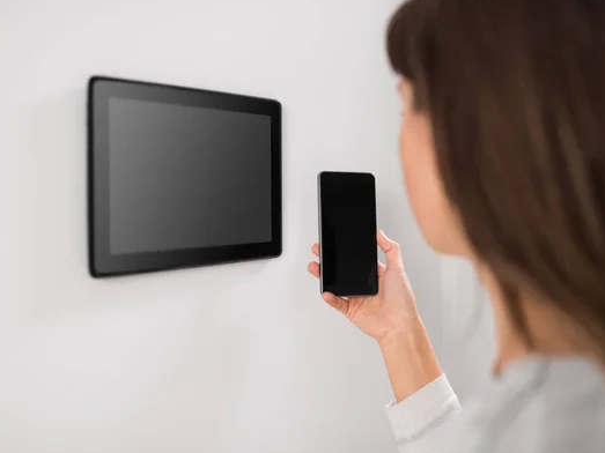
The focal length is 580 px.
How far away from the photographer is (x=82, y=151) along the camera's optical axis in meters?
0.70

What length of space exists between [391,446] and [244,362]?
1.41 ft

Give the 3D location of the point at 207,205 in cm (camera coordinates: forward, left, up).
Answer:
(83, 13, 3)

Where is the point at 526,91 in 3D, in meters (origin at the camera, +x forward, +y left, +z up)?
(0.48, -0.19, 0.11)

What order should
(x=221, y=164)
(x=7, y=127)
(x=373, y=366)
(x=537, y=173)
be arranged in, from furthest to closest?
1. (x=373, y=366)
2. (x=221, y=164)
3. (x=7, y=127)
4. (x=537, y=173)

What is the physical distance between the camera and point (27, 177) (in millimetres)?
660

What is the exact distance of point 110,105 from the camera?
2.32 ft

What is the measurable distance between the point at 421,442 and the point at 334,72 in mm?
632

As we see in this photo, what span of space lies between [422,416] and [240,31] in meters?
0.60

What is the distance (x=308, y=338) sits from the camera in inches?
39.4

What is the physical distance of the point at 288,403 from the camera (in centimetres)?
97

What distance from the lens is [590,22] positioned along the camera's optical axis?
0.49 meters

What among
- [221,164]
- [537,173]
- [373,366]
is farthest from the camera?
[373,366]

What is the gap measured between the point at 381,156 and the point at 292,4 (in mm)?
330

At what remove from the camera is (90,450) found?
2.41 ft

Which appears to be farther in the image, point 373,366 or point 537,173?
point 373,366

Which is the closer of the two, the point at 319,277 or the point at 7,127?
the point at 7,127

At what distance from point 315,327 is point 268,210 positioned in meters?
0.23

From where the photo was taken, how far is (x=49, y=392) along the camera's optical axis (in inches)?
27.3

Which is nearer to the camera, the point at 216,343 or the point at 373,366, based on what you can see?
the point at 216,343

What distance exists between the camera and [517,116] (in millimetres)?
481

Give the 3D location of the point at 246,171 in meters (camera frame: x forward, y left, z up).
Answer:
(0.88, 0.08, 0.08)

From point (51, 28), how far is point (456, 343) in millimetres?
983
